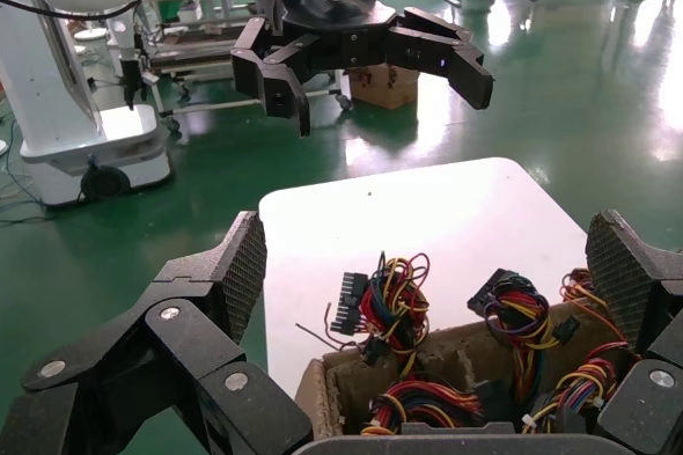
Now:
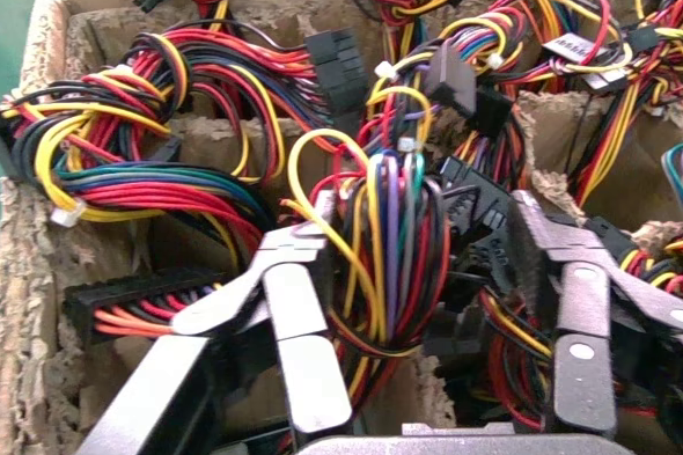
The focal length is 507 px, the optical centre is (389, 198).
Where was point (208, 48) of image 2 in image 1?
[416, 394]
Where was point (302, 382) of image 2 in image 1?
out of view
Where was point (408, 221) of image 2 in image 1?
out of view
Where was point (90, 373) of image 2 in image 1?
out of view
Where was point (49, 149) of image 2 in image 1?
out of view
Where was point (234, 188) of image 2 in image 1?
out of view
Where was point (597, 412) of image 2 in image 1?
on the gripper
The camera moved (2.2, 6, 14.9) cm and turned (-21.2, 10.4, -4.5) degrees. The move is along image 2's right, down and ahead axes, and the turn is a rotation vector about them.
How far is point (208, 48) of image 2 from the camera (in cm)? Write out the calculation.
Match in image 1: (416, 394)
Lens distortion: small
Without the rotation = (416, 394) rotated by (21.2, -10.4, 4.5) degrees = (316, 196)
Parallax in y = 196 - 48 = 148 px
Pixels from centre = 196 - 198 = -2 px
Depth = (focal length * move down - pixels from centre * move ahead) / parallax = (507 * 6 - (-2) * 14.9) / 148 = (3042 - (-29.8)) / 148 = 3071.8 / 148 = 20.8 cm
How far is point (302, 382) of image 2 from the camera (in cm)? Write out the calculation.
Match in image 1: out of view, so can't triangulate
Depth ~ 8.5 cm
